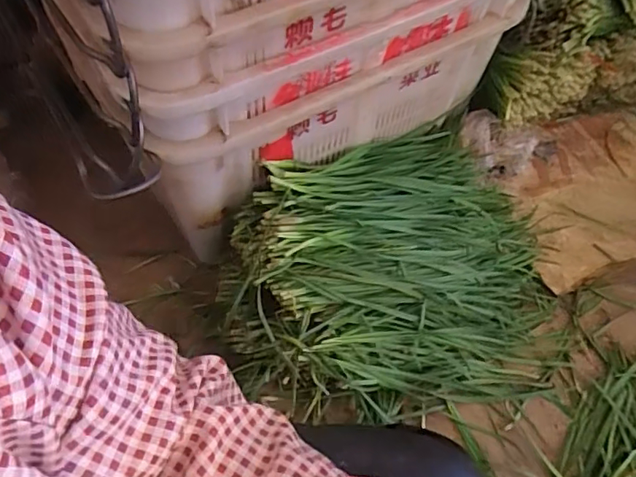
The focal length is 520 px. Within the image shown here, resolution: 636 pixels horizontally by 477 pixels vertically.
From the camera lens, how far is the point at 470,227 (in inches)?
35.87

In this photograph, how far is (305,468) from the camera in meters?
0.273

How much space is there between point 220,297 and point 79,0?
49.0 cm

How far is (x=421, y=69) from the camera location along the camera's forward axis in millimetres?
808

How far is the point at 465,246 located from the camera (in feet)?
2.945

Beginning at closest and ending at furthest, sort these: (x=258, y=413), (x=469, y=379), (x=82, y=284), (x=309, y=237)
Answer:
(x=82, y=284)
(x=258, y=413)
(x=309, y=237)
(x=469, y=379)

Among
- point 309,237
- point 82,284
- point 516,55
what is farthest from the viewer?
point 516,55

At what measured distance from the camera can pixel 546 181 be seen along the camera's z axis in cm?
111.5

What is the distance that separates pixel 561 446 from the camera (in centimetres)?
82.3

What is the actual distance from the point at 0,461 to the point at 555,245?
3.307 ft

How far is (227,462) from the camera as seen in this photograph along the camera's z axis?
10.82 inches

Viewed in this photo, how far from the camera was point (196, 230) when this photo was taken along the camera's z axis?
2.701 feet

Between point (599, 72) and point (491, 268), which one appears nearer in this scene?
point (491, 268)

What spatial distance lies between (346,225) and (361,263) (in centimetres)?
6.7

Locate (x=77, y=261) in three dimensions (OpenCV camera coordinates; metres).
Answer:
(-0.121, 0.012, 0.259)

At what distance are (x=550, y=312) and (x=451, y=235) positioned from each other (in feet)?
0.799

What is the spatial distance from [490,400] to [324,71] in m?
0.574

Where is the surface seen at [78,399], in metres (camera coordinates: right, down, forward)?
(-0.104, 0.070, 0.223)

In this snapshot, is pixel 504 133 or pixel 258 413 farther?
pixel 504 133

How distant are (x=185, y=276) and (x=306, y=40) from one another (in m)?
0.479

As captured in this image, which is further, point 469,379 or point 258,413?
point 469,379

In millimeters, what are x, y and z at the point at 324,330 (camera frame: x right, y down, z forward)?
(9, 135, 770)

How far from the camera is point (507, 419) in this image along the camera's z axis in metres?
0.842
